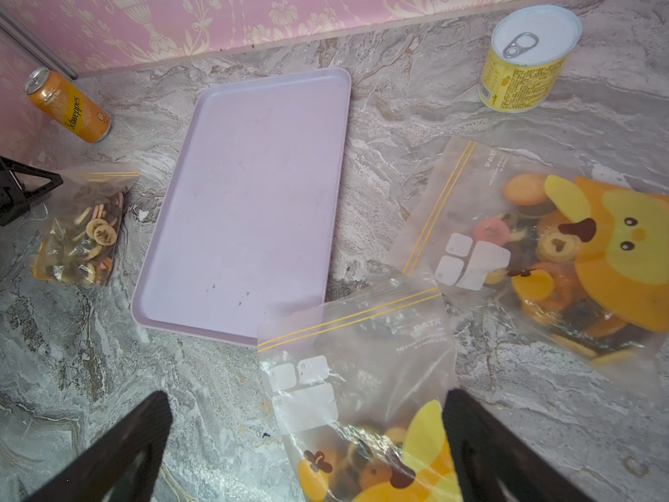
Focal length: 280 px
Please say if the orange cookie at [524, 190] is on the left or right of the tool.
right

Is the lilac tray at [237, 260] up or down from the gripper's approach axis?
down

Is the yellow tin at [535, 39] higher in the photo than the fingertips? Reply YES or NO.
YES

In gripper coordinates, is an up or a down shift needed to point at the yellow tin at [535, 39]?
up

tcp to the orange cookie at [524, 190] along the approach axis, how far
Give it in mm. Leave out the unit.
213

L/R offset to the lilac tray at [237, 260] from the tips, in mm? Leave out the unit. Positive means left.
89

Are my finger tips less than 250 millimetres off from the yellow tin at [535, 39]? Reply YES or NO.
NO

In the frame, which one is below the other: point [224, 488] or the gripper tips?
point [224, 488]

